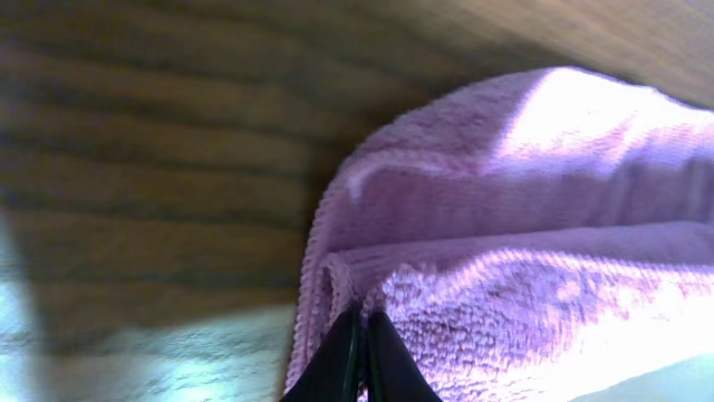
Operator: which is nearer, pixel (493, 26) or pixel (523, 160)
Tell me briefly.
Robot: Comparing how far pixel (493, 26) and pixel (523, 160) are from the camera, the nearer is pixel (493, 26).
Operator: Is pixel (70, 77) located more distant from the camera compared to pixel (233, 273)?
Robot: no
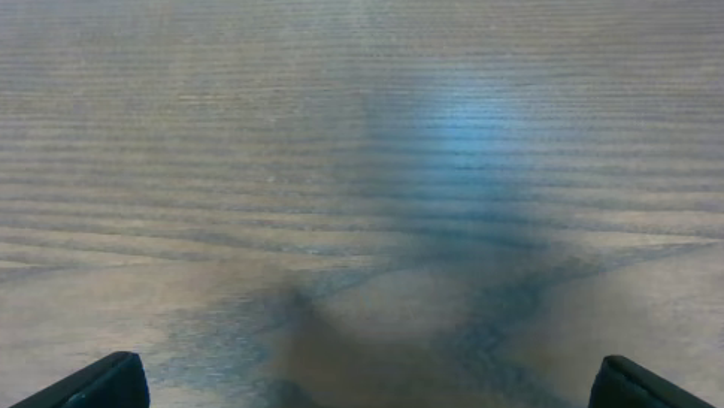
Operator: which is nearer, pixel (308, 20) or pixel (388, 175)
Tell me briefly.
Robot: Comparing how far pixel (308, 20) and pixel (388, 175) are from the camera, the nearer is pixel (388, 175).
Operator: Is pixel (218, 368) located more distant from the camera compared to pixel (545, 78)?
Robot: no
